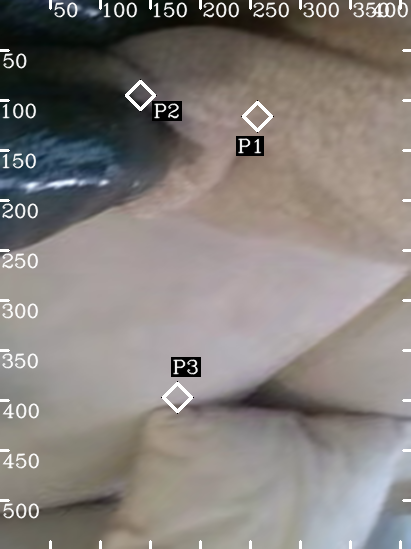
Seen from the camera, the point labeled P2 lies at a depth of 7.7 cm.
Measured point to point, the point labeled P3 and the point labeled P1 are 56.6 cm apart.
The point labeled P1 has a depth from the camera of 8.0 cm.
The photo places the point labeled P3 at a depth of 63.4 cm.
